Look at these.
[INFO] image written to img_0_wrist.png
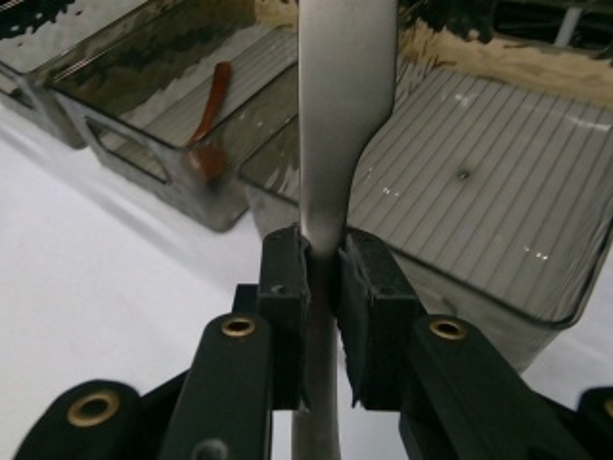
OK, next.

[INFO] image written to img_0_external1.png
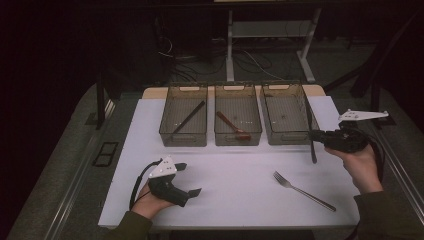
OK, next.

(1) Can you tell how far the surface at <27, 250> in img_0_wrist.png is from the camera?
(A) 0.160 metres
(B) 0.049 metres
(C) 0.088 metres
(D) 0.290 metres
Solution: D
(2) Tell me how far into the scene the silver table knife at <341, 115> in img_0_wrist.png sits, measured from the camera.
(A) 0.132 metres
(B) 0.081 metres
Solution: B
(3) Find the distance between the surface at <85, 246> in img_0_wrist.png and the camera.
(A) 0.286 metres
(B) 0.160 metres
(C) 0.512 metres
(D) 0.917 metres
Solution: A
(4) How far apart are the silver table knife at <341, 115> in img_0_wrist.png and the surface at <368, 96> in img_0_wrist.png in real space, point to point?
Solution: 0.006 metres
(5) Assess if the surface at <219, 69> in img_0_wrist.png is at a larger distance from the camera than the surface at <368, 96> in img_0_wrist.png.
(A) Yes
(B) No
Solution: A
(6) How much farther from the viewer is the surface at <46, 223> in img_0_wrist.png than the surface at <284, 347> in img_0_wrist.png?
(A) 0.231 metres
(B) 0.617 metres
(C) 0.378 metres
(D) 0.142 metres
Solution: A
